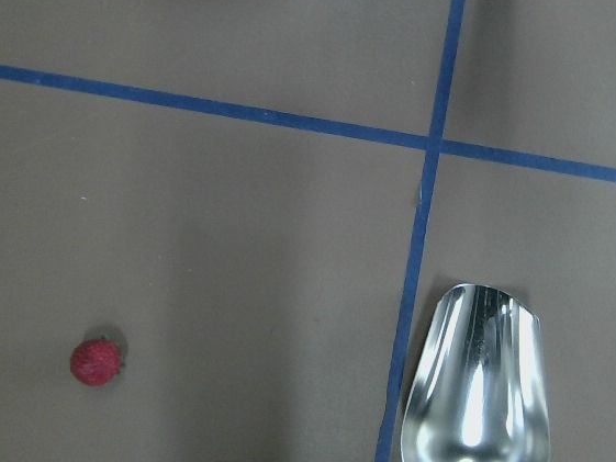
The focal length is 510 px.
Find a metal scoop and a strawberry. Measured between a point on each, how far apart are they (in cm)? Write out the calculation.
Metal scoop: at (477, 404), depth: about 34.7 cm
Strawberry: at (96, 358), depth: about 33.9 cm
Gap across the image: about 25.9 cm
Depth gap = 34.7 - 33.9 = 0.8 cm
Distance = sqrt(gap across the image^2 + depth gap^2) = sqrt(25.9^2 + 0.8^2) = 25.9 cm
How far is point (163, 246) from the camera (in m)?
0.362
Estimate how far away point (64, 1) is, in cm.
36.3
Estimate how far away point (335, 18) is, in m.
0.366
